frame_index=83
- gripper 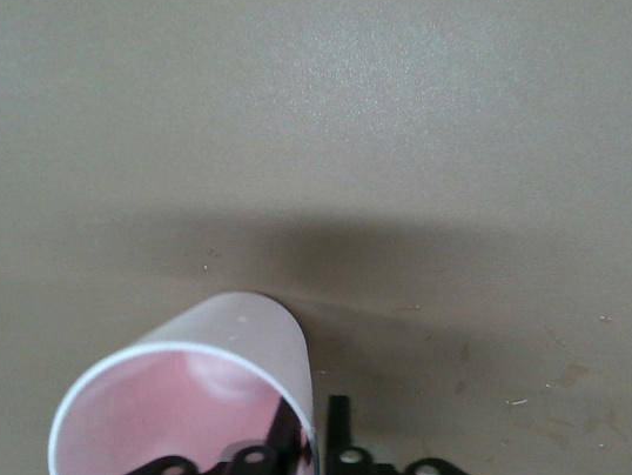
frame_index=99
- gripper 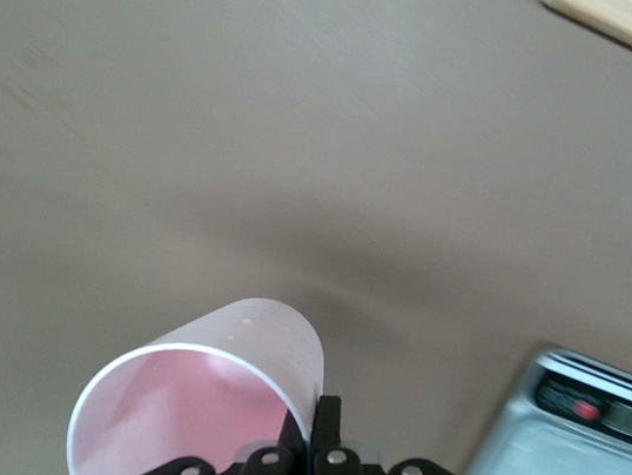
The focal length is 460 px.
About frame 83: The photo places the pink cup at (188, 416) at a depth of 19.4 cm.
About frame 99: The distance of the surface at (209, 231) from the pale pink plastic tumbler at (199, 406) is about 14.9 cm.
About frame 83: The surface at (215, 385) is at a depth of 21.2 cm.
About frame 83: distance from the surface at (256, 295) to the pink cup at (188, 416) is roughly 5.8 cm
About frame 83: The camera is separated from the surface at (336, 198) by 19.6 cm.
